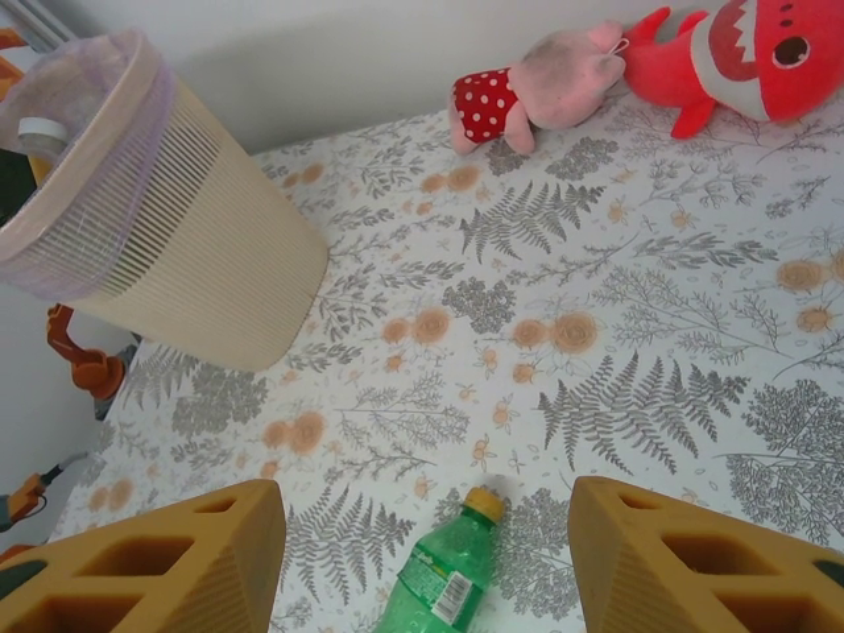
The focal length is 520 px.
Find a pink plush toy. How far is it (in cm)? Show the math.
Location: (549, 91)
Edge pixels: (451, 137), (617, 56)
Size in pixels = sqrt((617 - 451)**2 + (137 - 56)**2) = 185 px
Physical size ~ 19.4 cm
Distance = focal length * physical size / size in pixels = 520 * 19.4 / 185 = 54.5 cm
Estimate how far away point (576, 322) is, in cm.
46.5
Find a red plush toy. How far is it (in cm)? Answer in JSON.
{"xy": [760, 58], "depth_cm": 41.5}
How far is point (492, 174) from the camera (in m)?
0.599
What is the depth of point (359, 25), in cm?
66.2
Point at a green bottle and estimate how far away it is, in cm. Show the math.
Location: (446, 574)
Edge pixels: (411, 552), (487, 589)
Size in pixels = sqrt((487 - 411)**2 + (589 - 552)**2) = 85 px
Physical size ~ 6.0 cm
Distance = focal length * physical size / size in pixels = 520 * 6.0 / 85 = 36.7 cm
